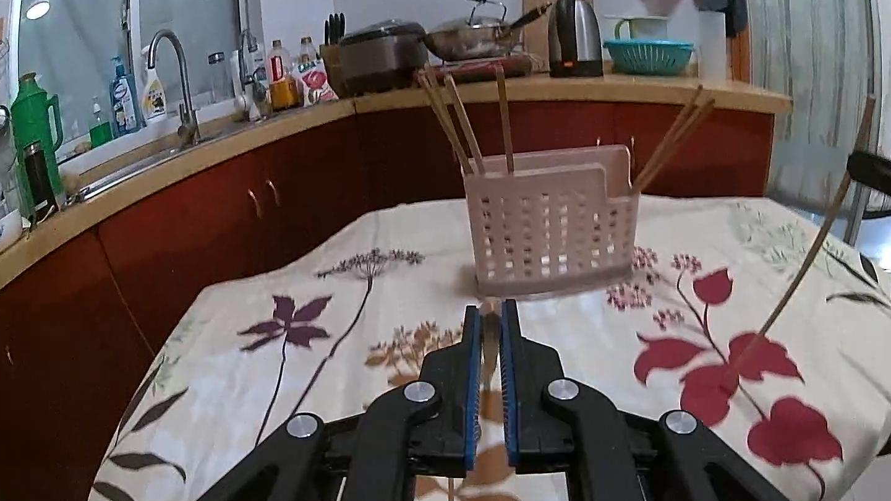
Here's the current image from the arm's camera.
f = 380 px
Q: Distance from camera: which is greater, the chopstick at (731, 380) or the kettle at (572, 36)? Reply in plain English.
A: Checking the chopstick at (731, 380) against the kettle at (572, 36), the farther from the camera turns out to be the kettle.
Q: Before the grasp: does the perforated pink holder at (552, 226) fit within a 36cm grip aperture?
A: yes
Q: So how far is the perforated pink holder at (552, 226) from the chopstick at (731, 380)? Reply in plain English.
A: A straight line from the perforated pink holder at (552, 226) to the chopstick at (731, 380) would be 23.1cm long.
